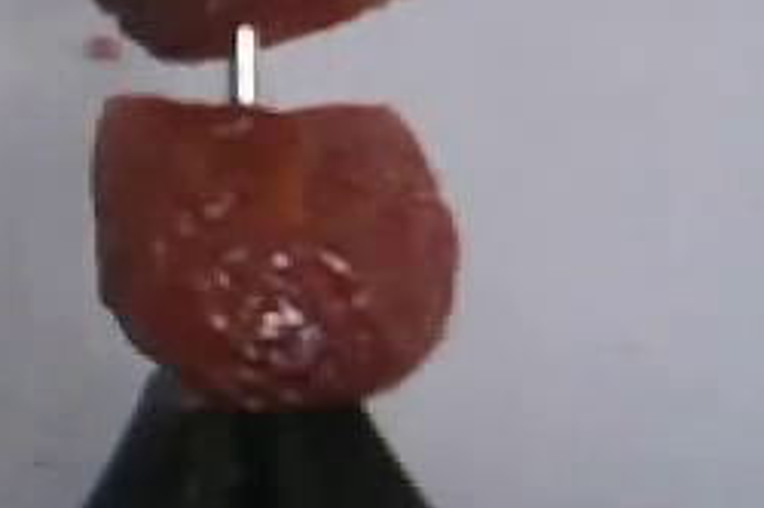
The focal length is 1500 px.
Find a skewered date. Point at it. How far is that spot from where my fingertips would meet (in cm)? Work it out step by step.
Where the fingertips would meet: at (243, 483), depth ≈ 12.0 cm
Skewered date: at (279, 249), depth ≈ 10.0 cm
Ahead = object depth - fingertip depth = 10.0 - 12.0 = -2.0 cm
Right of the fingertips ≈ 0.2 cm
Down from the fingertips ≈ -2.1 cm
Total distance = sqrt(ahead^2 + right^2 + down^2) = sqrt((-2.0)^2 + 0.2^2 + (-2.1)^2) = 2.9 cm
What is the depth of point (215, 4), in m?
0.103
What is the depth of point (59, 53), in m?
0.178
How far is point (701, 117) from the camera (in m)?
0.134
